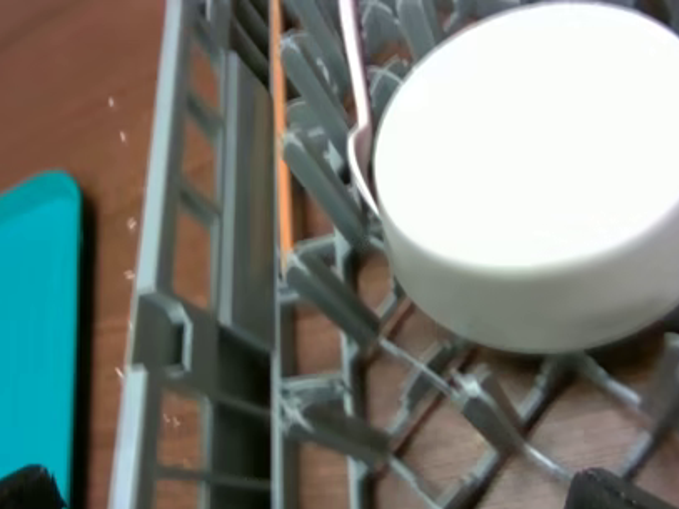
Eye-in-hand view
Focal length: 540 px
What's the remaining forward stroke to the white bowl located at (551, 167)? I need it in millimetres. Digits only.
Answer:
83
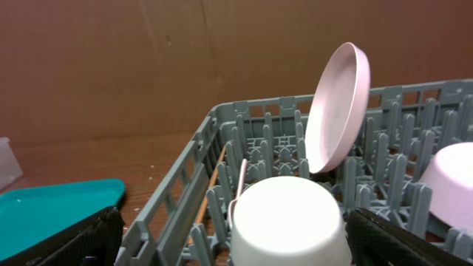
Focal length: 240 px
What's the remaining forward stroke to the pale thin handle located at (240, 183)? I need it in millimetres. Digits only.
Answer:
220
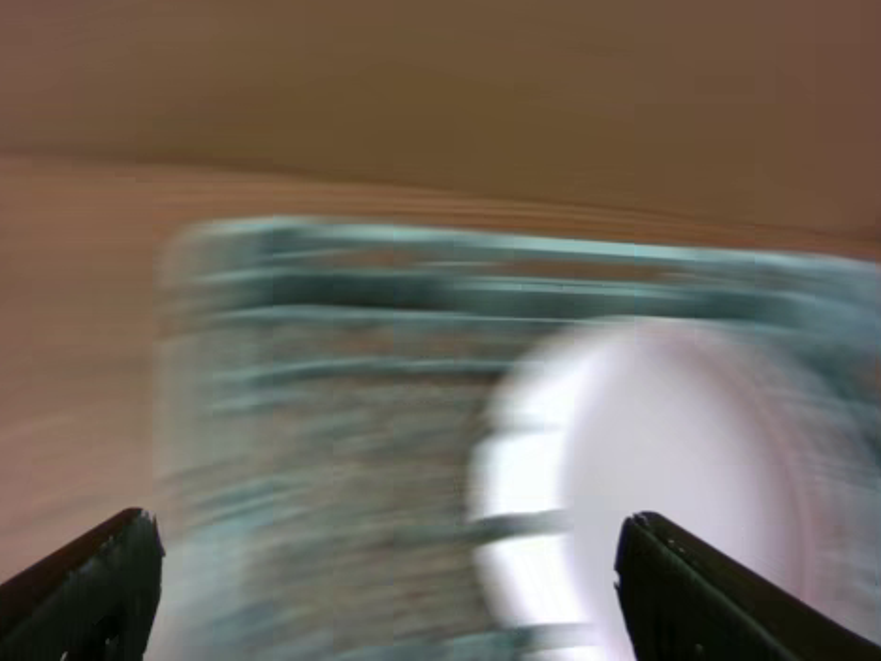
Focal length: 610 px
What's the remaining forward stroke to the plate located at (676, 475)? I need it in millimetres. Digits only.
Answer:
262
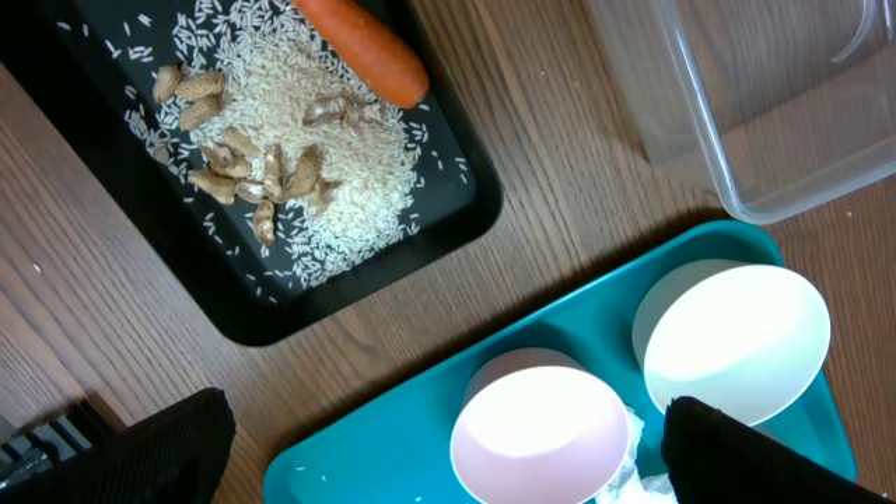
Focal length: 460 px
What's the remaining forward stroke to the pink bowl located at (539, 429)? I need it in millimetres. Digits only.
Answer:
182
